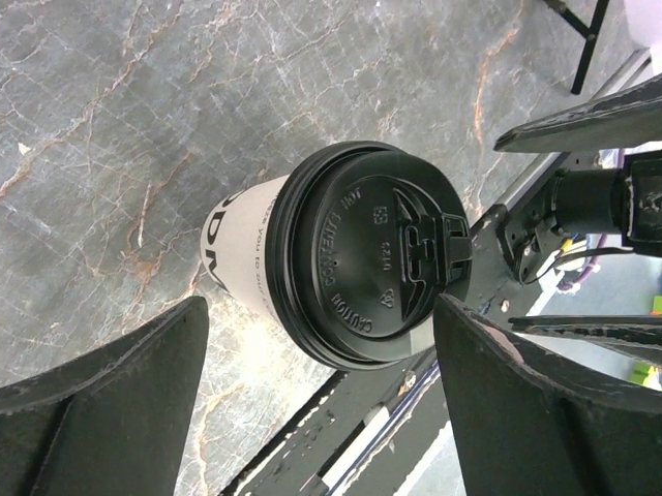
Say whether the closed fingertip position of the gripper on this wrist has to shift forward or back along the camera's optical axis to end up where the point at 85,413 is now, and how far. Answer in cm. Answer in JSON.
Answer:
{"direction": "back", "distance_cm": 7.8}

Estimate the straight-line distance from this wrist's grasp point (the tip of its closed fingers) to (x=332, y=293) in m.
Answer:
0.006

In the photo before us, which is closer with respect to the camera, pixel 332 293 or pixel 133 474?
pixel 133 474

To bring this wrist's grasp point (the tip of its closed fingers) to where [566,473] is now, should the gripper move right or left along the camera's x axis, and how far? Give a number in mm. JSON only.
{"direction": "right", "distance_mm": 40}

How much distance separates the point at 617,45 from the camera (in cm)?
54.6

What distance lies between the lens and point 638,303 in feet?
2.03

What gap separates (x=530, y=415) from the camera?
0.08 m

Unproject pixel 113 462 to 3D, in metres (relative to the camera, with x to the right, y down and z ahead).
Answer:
(-0.040, 0.039, 0.081)

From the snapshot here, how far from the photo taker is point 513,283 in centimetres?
42.8

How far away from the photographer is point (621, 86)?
55.4cm

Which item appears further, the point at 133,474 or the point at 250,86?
the point at 250,86

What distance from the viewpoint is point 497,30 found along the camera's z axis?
1.306ft

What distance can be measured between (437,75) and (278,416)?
28.0 centimetres

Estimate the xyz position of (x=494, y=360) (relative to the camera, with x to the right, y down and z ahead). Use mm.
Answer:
(35, 24, 94)

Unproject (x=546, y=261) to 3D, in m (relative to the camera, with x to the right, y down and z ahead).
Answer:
(0.218, 0.014, 0.453)

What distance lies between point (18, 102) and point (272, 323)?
174 millimetres

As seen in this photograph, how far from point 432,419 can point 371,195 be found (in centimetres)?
27.3

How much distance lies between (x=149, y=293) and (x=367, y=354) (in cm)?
13.2

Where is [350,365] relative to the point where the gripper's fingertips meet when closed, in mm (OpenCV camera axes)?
(11, 24, 14)

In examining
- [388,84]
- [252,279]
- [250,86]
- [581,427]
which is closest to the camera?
[581,427]

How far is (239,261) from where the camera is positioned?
182 millimetres

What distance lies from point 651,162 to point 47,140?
0.42m

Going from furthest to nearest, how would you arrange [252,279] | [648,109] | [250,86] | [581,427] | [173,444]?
[250,86] > [252,279] > [648,109] > [173,444] > [581,427]

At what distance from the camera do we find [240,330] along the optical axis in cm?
26.6

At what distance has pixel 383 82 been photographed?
0.32m

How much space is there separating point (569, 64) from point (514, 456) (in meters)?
0.51

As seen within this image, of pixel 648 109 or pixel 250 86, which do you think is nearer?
pixel 648 109
